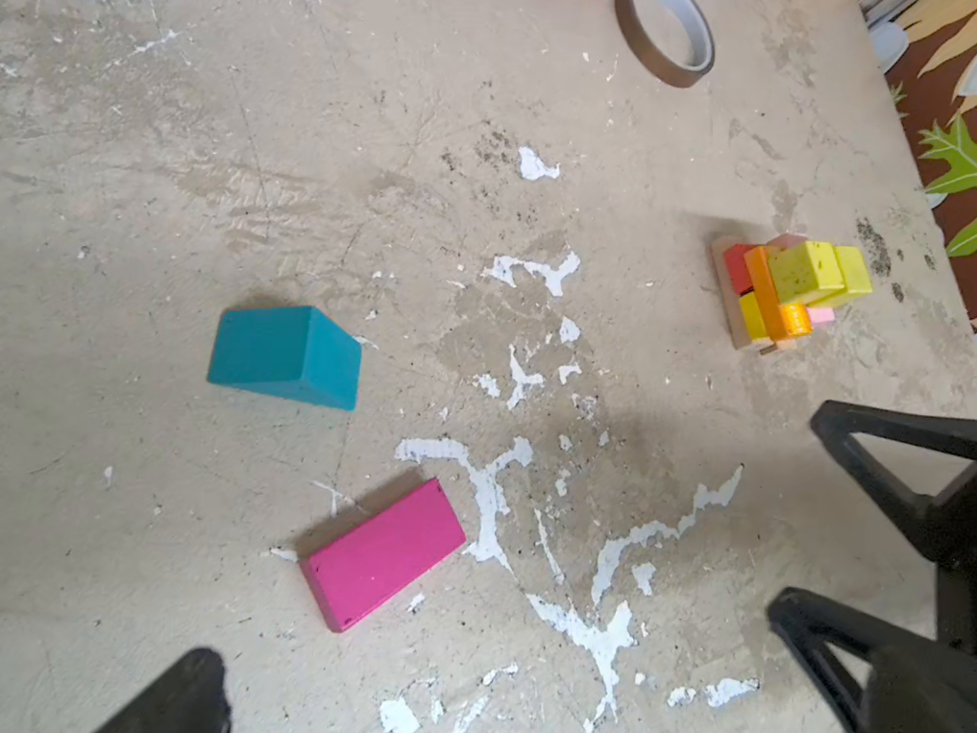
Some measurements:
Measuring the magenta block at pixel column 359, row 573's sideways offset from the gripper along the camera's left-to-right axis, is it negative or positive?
negative

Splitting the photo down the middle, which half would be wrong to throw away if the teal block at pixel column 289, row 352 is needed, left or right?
left

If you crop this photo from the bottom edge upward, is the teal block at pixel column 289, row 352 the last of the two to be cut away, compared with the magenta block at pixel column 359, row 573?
yes

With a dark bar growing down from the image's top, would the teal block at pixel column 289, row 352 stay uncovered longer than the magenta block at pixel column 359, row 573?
no

